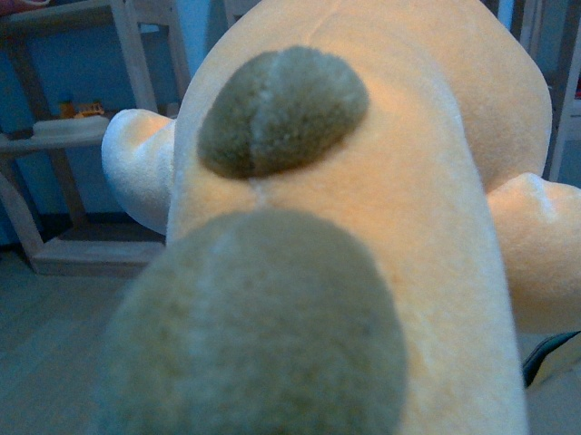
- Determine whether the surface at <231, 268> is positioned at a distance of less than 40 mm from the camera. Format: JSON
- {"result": false}
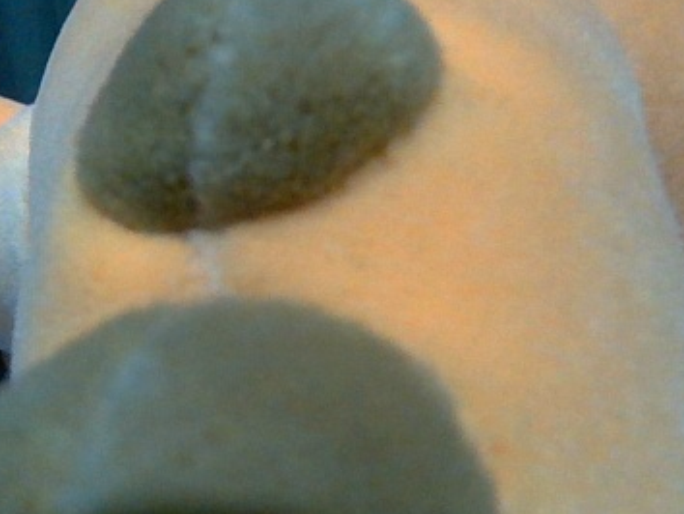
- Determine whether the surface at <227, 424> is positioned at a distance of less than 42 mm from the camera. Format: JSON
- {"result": false}
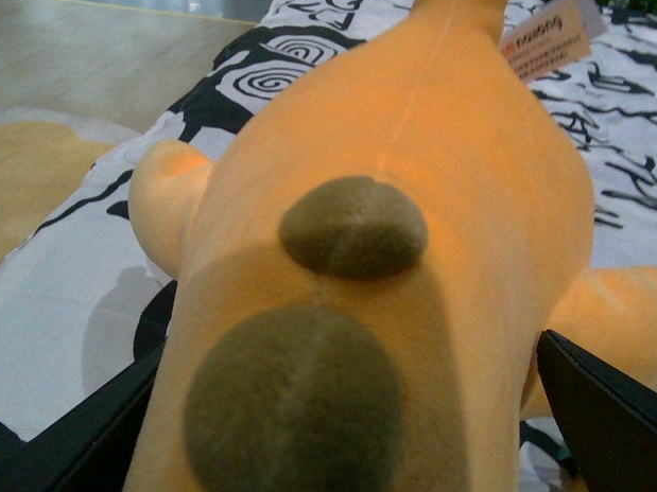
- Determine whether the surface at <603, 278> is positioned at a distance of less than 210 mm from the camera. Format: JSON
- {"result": true}
